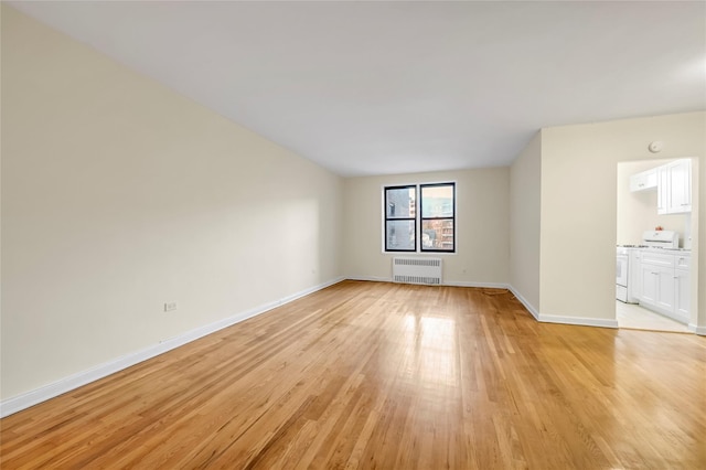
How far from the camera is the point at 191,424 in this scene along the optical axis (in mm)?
1754

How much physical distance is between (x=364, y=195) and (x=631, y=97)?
492cm

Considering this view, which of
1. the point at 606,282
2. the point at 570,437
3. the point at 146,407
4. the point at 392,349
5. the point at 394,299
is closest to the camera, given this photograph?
the point at 570,437

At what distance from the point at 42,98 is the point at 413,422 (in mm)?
3257

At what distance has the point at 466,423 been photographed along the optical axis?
5.74 feet

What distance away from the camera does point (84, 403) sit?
1.96 metres

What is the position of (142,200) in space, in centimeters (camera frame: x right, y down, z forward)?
(-191, -32, 262)

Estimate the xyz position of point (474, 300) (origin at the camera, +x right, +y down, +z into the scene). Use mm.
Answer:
(2093, 1127, 4953)

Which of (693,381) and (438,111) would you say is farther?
(438,111)

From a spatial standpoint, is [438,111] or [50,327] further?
[438,111]

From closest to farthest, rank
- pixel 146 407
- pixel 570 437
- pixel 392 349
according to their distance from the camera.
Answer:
pixel 570 437, pixel 146 407, pixel 392 349

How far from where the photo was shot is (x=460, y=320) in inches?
151

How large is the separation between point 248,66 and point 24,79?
1.44m

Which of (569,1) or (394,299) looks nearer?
(569,1)

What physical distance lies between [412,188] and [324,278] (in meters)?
2.95

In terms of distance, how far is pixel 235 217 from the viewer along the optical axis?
3.72m

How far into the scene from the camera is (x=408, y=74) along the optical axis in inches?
98.7

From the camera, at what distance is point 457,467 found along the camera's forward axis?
1414mm

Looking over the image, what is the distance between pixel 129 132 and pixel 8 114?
2.42 ft

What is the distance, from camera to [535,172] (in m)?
4.07

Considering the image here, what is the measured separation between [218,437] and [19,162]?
2153 mm

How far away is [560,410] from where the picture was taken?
73.5 inches

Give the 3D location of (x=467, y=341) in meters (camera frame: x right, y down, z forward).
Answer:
(1.22, 1.14, 3.09)
